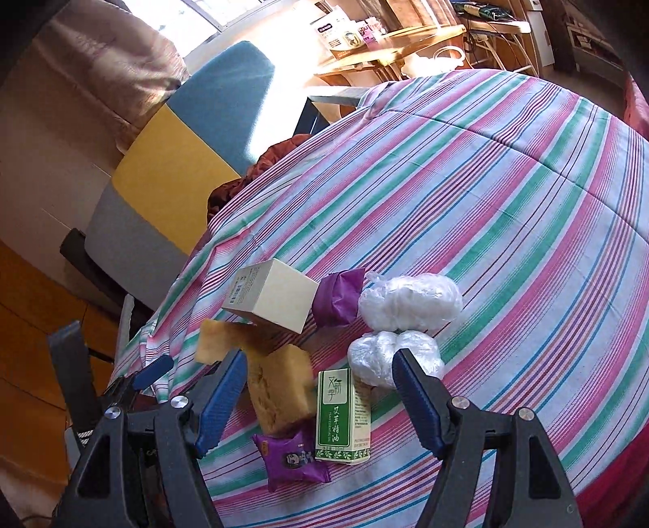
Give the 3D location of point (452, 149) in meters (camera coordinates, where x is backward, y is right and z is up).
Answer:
(-0.242, 0.163, 0.166)

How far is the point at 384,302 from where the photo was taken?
173 mm

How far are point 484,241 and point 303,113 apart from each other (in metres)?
0.82

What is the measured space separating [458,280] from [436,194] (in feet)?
0.34

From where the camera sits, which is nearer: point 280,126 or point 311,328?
point 311,328

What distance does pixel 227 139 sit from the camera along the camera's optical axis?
2.370 feet

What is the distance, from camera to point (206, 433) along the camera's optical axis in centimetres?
6.5

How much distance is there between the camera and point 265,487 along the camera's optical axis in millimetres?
180

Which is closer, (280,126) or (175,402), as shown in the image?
(175,402)

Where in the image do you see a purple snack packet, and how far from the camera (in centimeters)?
(294,459), 15.8 centimeters

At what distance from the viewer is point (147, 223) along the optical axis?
0.79 meters

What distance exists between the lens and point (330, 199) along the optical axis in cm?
32.3

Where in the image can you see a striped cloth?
(487, 171)

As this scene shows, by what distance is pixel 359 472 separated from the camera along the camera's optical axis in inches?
5.93

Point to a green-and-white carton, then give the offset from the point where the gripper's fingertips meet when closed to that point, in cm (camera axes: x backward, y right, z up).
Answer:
(343, 414), offset (-2.6, 1.6, -5.4)

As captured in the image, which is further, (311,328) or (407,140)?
(407,140)

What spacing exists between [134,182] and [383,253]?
955mm

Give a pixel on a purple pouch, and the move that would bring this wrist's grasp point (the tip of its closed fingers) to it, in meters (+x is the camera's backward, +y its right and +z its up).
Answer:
(339, 299), offset (-0.074, 0.015, 0.024)

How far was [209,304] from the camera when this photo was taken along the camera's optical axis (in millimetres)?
367

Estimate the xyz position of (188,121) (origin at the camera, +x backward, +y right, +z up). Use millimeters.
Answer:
(-642, -452, 565)

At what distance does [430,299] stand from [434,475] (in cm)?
12.7
